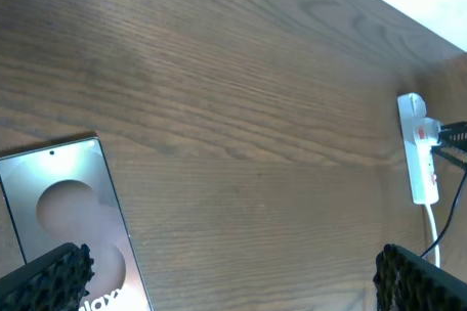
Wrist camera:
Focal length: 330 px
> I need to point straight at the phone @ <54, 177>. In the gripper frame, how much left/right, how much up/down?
The in-plane displacement from the gripper axis to the phone @ <54, 177> amounts to 5.5 inches left and 2.5 inches down.
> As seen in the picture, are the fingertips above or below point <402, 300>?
The fingertips appear above point <402, 300> in the picture.
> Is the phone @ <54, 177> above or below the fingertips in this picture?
In the picture, the phone @ <54, 177> is above the fingertips.
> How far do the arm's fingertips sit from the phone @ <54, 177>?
The distance separating the phone @ <54, 177> from the fingertips is 8.4 inches.
